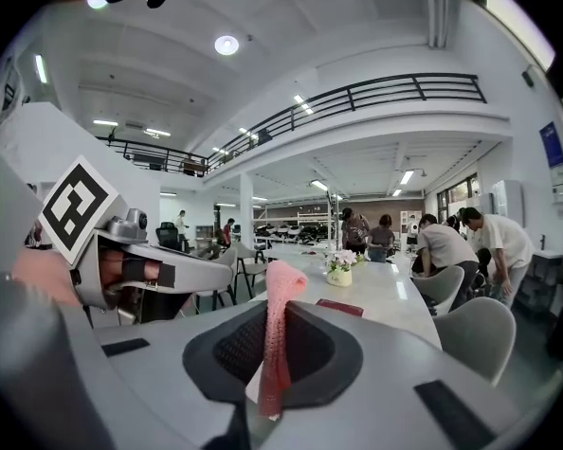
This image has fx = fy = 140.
1. Depth reading at the surface at (198,188) in meters? Return JSON.
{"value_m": 4.55}
2. Depth reading at the surface at (260,159) in meters? Return JSON.
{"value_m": 3.12}
3. Depth reading at the surface at (316,284) in meters? Return JSON.
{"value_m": 0.70}
4. Depth reading at the surface at (281,313) in meters? Return JSON.
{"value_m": 0.09}
